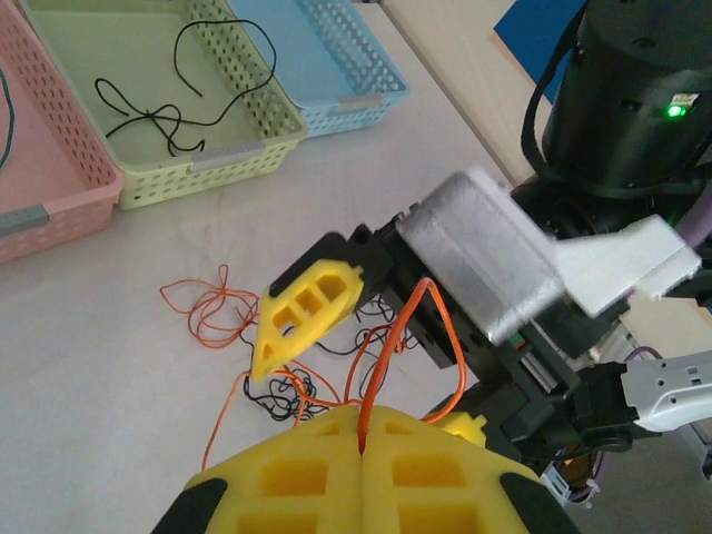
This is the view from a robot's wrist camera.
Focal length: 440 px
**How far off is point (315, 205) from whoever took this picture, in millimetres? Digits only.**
554

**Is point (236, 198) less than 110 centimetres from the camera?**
Yes

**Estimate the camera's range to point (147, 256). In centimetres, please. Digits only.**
42.7

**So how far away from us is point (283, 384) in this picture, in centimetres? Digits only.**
43.4

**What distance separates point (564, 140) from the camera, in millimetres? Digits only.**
174

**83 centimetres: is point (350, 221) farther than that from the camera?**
No

